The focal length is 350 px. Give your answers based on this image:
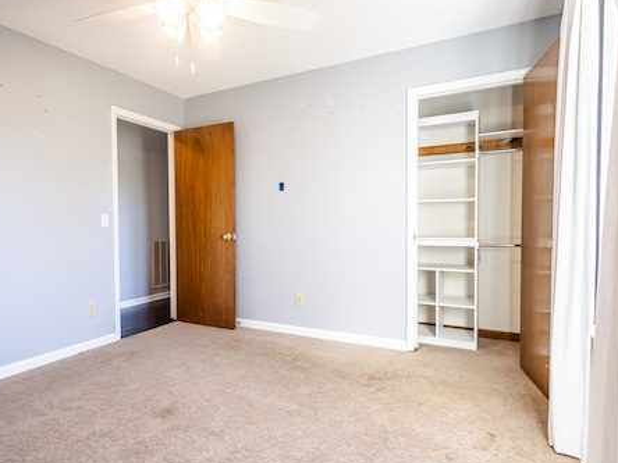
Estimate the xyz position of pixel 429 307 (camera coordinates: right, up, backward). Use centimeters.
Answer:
(121, -78, -359)

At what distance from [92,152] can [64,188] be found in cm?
42

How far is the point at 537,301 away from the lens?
230 centimetres

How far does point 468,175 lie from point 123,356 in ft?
11.4

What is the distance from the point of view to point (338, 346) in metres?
3.07

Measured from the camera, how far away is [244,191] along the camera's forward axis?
11.9ft

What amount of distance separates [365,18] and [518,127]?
1.79m

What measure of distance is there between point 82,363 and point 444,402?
2620 mm

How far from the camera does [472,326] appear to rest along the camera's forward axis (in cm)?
341

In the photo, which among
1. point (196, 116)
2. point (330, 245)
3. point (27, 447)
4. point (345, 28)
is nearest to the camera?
point (27, 447)

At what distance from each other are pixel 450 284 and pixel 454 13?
2.32 m

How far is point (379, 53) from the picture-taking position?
3017 mm

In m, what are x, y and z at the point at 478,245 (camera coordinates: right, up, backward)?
(1.43, -0.12, -3.05)

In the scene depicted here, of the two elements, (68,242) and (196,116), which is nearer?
(68,242)

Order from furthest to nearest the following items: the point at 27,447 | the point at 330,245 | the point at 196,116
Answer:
1. the point at 196,116
2. the point at 330,245
3. the point at 27,447

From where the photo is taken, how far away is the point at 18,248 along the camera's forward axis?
2.43 meters

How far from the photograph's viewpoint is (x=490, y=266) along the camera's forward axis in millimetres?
3381

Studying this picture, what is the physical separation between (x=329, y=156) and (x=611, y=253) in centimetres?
261

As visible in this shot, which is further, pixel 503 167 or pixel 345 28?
pixel 503 167

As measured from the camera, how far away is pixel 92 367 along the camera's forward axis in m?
2.51

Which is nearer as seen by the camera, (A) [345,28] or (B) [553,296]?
(B) [553,296]

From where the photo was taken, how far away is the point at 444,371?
8.46 feet

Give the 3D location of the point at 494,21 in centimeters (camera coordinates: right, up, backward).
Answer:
(132, 151, -259)
